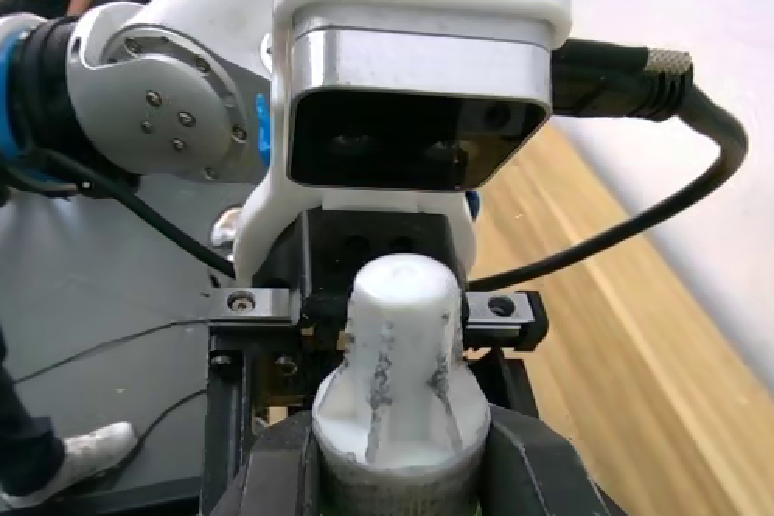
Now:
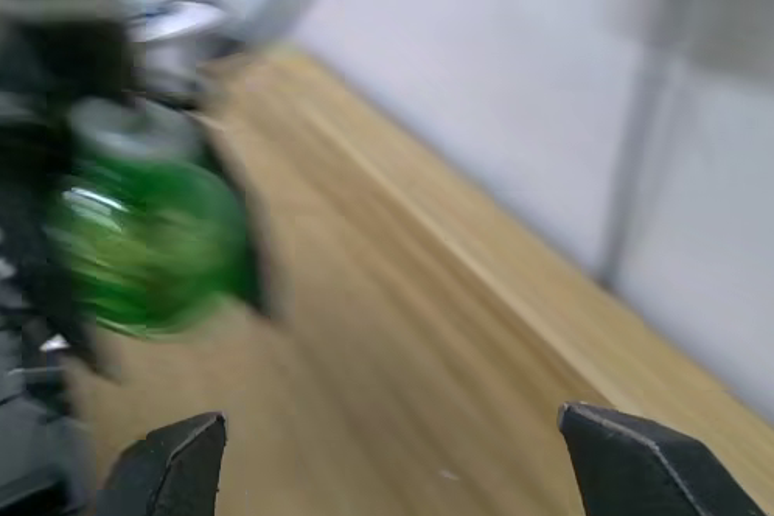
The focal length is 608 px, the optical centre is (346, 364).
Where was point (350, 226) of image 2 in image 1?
[579, 378]
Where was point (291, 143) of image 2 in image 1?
[533, 254]
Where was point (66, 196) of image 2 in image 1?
hidden
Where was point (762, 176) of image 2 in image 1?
out of view
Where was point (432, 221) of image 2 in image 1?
[679, 394]
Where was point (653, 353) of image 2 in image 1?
out of view
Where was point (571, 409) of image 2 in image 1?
on the gripper
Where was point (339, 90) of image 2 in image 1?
[599, 194]
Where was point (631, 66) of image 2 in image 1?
out of view
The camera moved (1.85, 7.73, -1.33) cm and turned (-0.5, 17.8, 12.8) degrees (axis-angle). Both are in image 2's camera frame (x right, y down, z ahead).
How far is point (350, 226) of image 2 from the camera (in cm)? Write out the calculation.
Same point in image 1: (579, 378)
Lens distortion: small
Without the rotation = (579, 378) rotated by (0.5, -17.8, -12.8) degrees = (378, 344)
Parallax in y = 344 − 226 = 118 px
Pixels from centre = 344 − 364 = -20 px
Depth = (focal length × move down − pixels from centre × move ahead) / parallax = (608 × 7.73 − (-20) × (-1.33)) / 118 = (4699.84 − 26.6) / 118 = 4673.24 / 118 = 39.6 cm
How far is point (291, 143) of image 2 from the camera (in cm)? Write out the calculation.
Same point in image 1: (533, 254)
Lens distortion: small
Without the rotation = (533, 254) rotated by (0.5, -17.8, -12.8) degrees = (312, 236)
Parallax in y = 236 − 143 = 93 px
Pixels from centre = 236 − 364 = -128 px
Depth = (focal length × move down − pixels from centre × move ahead) / parallax = (608 × 7.73 − (-128) × (-1.33)) / 93 = (4699.84 − 170.24) / 93 = 4529.6 / 93 = 48.7 cm
